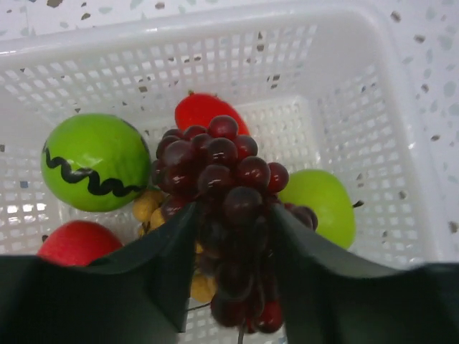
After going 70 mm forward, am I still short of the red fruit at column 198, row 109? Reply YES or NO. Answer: YES
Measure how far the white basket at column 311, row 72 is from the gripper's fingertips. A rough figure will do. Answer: The fingertips are 185 mm from the white basket.
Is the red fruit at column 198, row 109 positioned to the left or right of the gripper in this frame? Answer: Confirmed: left.
